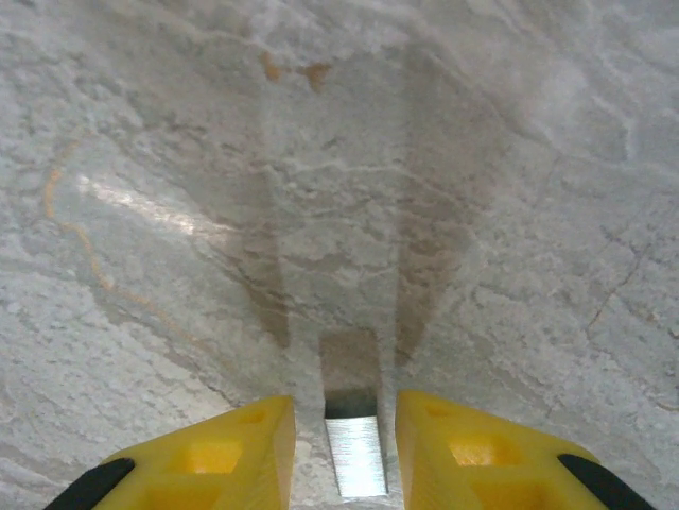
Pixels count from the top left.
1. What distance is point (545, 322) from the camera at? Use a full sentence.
Relative to the camera, point (545, 322) sits at a depth of 8.8 cm.
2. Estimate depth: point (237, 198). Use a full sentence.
The image puts point (237, 198) at a depth of 7.8 cm.
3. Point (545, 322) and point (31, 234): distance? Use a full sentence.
Taking depth into account, point (545, 322) and point (31, 234) are 10.8 cm apart.
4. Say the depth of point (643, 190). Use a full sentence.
The camera depth at point (643, 190) is 7.6 cm.
